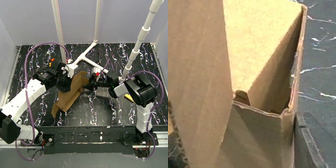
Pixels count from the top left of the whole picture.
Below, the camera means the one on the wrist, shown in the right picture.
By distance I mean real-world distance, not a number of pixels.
Please determine how far apart the point at <243, 161> and the point at <247, 80> are.
Answer:
My estimate is 5.3 centimeters.
How far back from the lens is the point at <188, 132>?
Answer:
Around 9.3 centimeters.
How far apart are the point at <319, 51> and the point at <255, 150> in real space, point to point?
Answer:
Roughly 11.9 centimeters in a straight line.
What's the z-distance of the point at <247, 80> from the camera?
Answer:
It's 13.5 centimeters away.
distance from the point at <188, 132> to the point at <199, 118>?
Answer:
Somewhere around 0.6 centimeters.
Would you say the point at <199, 118> or the point at <244, 126> is farther from the camera?
Answer:
Probably the point at <244, 126>.
Depth of the point at <243, 161> from the viewer?
Answer:
Maybe 17.3 centimeters.
